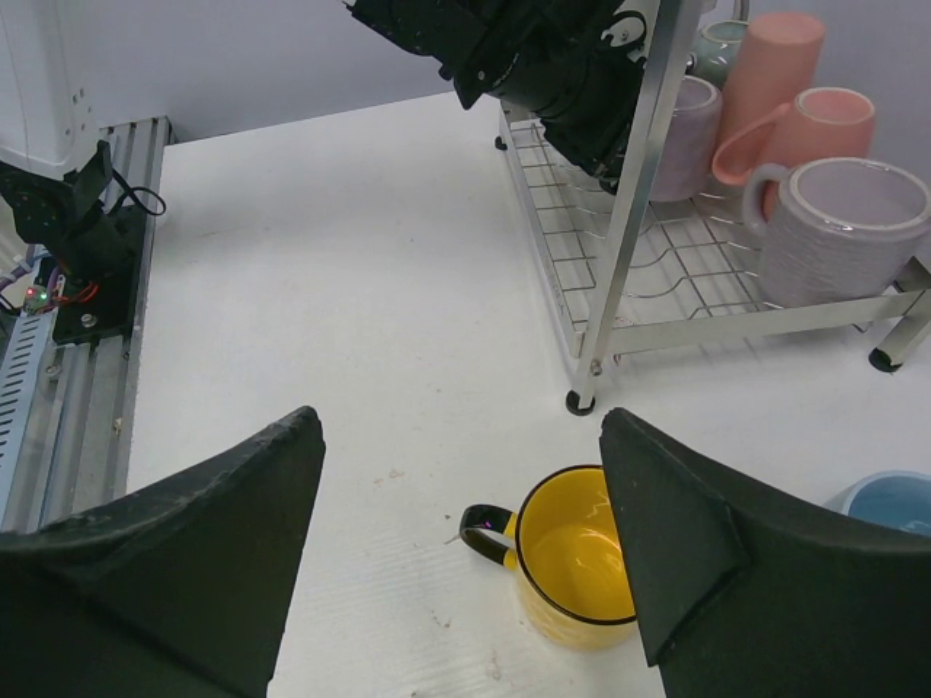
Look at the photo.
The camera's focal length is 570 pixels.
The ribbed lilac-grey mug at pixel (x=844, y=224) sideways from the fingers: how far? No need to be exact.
Right: 26 cm
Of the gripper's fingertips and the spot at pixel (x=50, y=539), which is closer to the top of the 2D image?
The gripper's fingertips
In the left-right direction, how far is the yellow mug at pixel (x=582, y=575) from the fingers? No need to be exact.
Right: 8 cm
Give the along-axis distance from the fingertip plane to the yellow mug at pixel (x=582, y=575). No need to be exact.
4 cm
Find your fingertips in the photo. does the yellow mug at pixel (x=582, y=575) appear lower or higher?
Lower
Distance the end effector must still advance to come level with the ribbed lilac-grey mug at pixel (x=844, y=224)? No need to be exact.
23 cm
